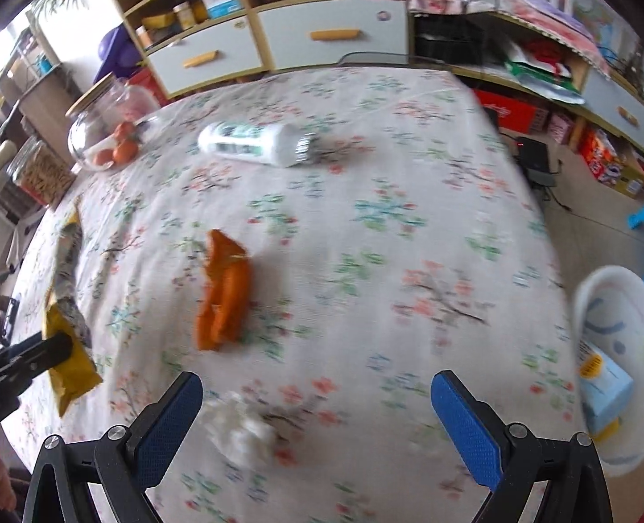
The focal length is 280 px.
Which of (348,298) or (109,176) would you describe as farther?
(109,176)

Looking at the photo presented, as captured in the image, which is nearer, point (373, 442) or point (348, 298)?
point (373, 442)

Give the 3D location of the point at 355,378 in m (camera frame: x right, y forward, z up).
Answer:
(0.018, 0.132, -0.060)

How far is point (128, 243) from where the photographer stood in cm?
21.3

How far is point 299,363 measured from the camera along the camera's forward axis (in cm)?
14.1

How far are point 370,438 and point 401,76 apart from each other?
1.225ft

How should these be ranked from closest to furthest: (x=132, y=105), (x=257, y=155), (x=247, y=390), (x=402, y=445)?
(x=402, y=445) → (x=247, y=390) → (x=257, y=155) → (x=132, y=105)

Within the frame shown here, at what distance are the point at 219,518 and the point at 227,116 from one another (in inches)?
14.94

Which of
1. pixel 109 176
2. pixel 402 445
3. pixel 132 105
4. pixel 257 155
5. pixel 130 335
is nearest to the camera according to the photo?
pixel 402 445

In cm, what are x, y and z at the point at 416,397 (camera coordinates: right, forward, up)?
(4.9, 12.2, -6.8)

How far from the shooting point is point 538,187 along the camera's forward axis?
1.521ft

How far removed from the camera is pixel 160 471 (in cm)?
5.5

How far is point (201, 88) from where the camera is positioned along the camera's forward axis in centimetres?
72.8

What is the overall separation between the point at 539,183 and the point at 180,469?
730 mm

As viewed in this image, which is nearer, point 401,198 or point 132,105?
point 401,198

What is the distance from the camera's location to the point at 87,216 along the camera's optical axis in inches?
10.04

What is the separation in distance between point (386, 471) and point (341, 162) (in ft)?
0.698

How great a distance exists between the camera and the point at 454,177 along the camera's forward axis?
189 mm

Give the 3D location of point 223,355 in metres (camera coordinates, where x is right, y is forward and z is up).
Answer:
(-0.059, 0.149, -0.055)

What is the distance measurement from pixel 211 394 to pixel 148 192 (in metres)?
0.220

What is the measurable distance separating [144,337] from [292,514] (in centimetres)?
15.3

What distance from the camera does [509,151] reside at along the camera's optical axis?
0.208m

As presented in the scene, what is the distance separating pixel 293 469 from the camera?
112 mm
